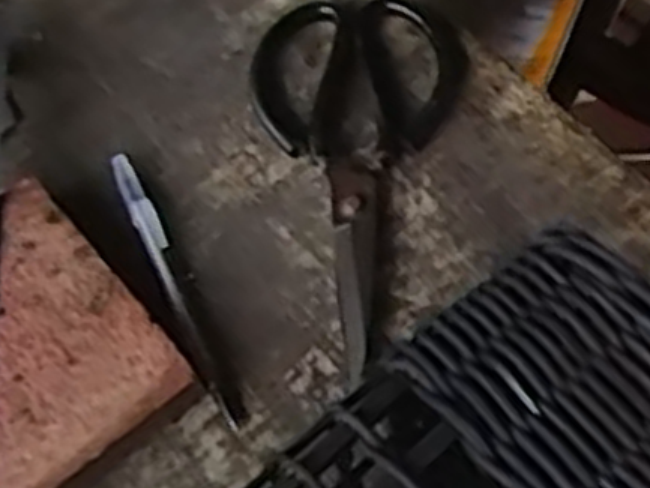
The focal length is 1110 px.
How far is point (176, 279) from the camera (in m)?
0.502
